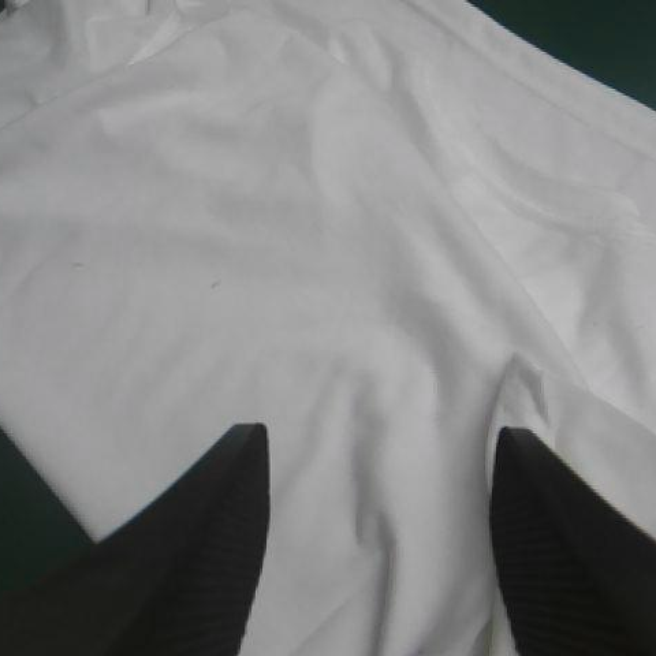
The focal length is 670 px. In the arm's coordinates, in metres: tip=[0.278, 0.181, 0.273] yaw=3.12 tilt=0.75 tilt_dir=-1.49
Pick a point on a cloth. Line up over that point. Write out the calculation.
Cloth: pixel (357, 226)
Going straight down, the gripper lands at: (412, 529)
Error right in the image ≈ -0.028 m
Error up in the image ≈ 0.150 m
Image right, in the arm's axes = (cos(yaw), sin(yaw)) = (cos(3.12), sin(3.12)) = (-1.000, 0.022)
Image up, in the arm's axes = (-sin(yaw), cos(yaw)) = (-0.022, -1.000)
Move = error right * image right + error up * image up = -0.028 * (-1.000, 0.022) + 0.150 * (-0.022, -1.000) = (0.025, -0.151) m
Goal = tip + move = (0.278, 0.181) + (0.025, -0.151) = (0.303, 0.030) m
Length of the move = sqrt(0.025^2 + (-0.151)^2) = 0.153 m
Lined up before moving (within 0.02 m)? 0.153 >= 0.02, so no
